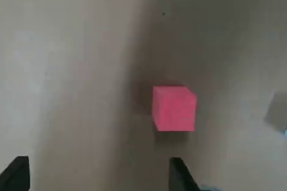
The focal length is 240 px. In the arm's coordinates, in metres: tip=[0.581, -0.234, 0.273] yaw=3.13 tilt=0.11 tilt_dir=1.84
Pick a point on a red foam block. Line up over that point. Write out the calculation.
Red foam block: at (173, 108)
Going straight down, the gripper lands at: (106, 77)
Error right in the picture ≈ 0.106 m
Error up in the picture ≈ -0.040 m
Picture right, in the arm's axes = (cos(yaw), sin(yaw)) = (cos(3.13), sin(3.13)) = (-1.000, 0.012)
Picture up, in the arm's axes = (-sin(yaw), cos(yaw)) = (-0.012, -1.000)
Move = error right × picture right + error up × picture up = 0.106 × (-1.000, 0.012) + (-0.040) × (-0.012, -1.000) = (-0.106, 0.041) m
Goal = tip + move = (0.581, -0.234) + (-0.106, 0.041) = (0.475, -0.193) m
Length of the move = √((-0.106)² + 0.041²) = 0.114 m
Lined up before the move (within 0.02 m)? 0.114 ≥ 0.02, so no
